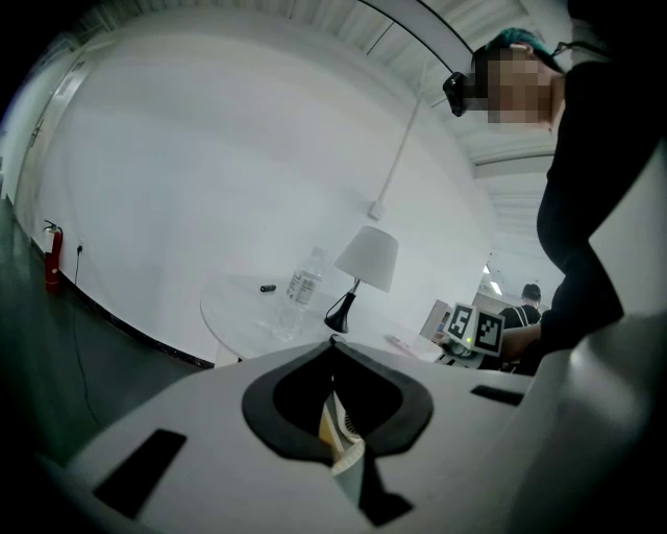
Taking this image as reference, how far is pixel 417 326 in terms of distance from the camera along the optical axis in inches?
50.67

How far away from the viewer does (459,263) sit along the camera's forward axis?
1.34 meters

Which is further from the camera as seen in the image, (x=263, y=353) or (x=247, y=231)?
(x=247, y=231)

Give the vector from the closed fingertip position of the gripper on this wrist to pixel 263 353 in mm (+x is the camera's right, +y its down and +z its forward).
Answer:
(-145, 120, 168)

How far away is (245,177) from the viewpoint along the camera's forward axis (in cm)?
63.9

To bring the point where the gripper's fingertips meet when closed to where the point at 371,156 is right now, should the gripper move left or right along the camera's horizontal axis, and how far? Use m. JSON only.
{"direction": "right", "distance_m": 0.234}

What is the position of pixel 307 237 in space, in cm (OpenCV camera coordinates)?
(-12.2, -15.5, 80.7)

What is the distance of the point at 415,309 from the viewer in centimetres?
121.8

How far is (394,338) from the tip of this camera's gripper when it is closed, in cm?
65.9

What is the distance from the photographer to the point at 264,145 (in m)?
0.63

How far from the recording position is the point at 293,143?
0.67m

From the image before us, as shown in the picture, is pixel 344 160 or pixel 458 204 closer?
pixel 344 160

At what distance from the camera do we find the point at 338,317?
0.55 metres

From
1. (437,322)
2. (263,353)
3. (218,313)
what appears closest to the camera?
(263,353)

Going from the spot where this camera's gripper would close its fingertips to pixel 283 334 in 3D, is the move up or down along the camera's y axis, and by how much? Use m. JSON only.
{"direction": "down", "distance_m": 0.103}

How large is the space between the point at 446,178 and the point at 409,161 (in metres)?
0.47

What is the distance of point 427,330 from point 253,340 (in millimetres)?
1504

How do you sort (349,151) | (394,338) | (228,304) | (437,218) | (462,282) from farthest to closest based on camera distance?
1. (462,282)
2. (437,218)
3. (349,151)
4. (394,338)
5. (228,304)

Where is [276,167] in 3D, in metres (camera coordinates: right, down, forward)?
(-0.268, -0.490, 0.676)

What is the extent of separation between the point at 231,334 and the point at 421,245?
1.24m

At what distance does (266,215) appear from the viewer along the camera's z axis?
714 millimetres

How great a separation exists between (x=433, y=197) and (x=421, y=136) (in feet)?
1.63

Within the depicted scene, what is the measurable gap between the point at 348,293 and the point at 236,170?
76.1 centimetres

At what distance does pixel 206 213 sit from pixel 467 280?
2368 millimetres

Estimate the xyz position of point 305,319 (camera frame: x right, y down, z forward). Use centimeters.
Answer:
(-8.6, 17.8, 51.0)

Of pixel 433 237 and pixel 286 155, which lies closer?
pixel 286 155

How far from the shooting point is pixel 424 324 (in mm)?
1307
